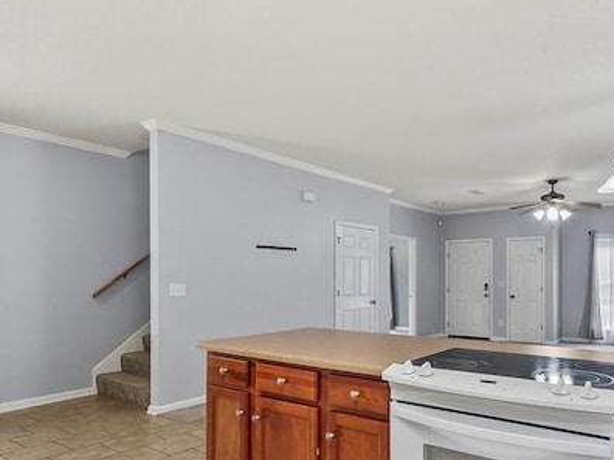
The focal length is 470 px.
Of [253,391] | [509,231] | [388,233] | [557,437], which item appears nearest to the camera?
[557,437]

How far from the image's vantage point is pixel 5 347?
4651mm

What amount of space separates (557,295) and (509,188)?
2.69 meters

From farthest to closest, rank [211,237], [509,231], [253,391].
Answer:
[509,231], [211,237], [253,391]

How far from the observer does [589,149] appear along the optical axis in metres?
4.68

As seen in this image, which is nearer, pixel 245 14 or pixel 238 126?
pixel 245 14

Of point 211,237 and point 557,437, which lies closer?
point 557,437

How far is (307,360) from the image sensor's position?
1986 mm

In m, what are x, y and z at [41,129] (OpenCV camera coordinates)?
(-2.47, -0.93, 4.91)

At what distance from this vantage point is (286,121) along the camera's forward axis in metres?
4.37

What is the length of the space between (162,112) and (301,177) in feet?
6.73

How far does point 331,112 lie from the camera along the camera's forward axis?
4075mm

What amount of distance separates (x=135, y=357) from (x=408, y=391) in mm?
4239

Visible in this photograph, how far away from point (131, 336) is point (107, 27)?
371 centimetres

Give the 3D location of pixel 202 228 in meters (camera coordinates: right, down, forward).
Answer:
(-1.00, 0.00, 4.80)

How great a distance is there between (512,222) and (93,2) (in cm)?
795

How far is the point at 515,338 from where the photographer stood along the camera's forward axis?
8386 mm

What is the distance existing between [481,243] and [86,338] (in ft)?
23.2

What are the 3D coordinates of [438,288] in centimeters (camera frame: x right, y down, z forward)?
(277, 124, 940)

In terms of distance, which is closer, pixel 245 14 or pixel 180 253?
pixel 245 14

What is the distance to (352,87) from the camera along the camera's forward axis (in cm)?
353

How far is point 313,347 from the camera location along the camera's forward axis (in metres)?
2.25

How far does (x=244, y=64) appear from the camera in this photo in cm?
325
